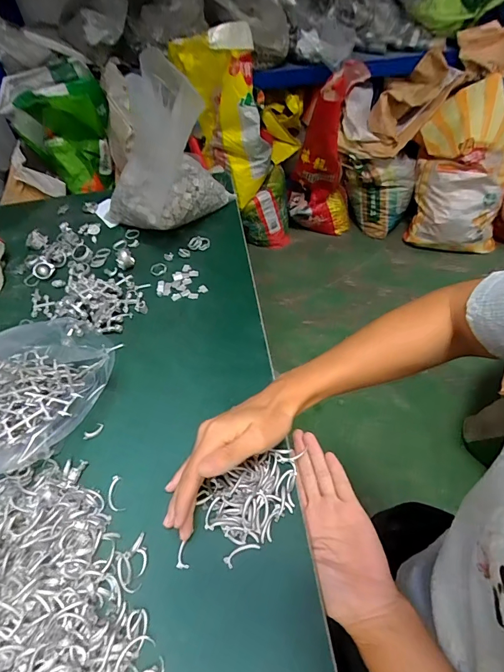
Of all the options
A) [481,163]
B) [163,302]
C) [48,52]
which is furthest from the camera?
[481,163]

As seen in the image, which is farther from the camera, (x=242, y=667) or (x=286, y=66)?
(x=286, y=66)

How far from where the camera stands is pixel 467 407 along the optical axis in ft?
3.327

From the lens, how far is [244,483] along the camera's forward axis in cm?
34.3

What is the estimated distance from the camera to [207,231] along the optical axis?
572 millimetres

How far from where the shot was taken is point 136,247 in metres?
0.561

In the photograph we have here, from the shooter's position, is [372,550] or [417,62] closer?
[372,550]

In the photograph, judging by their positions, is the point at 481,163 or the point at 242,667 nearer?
the point at 242,667

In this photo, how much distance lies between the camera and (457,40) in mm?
1457

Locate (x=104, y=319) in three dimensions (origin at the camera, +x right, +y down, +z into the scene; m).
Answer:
(-0.182, -0.021, 0.470)

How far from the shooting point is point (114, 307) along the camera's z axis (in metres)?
0.474

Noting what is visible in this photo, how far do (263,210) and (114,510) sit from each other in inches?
54.85

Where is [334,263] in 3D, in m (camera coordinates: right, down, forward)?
(0.344, -0.302, 1.594)

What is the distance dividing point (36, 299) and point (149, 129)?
0.269 m

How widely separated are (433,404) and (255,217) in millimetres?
983

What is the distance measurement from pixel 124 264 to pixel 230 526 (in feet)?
1.204

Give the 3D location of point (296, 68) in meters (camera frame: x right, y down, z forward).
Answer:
(0.165, -0.991, 1.415)

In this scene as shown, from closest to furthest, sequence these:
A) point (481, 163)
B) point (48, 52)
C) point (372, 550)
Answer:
point (372, 550) → point (48, 52) → point (481, 163)

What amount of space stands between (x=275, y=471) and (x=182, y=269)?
0.303m

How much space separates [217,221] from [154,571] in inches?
18.04

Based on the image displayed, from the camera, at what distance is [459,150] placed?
1437 mm

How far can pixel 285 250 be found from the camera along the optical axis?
162.8 cm

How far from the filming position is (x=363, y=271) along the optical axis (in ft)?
5.083
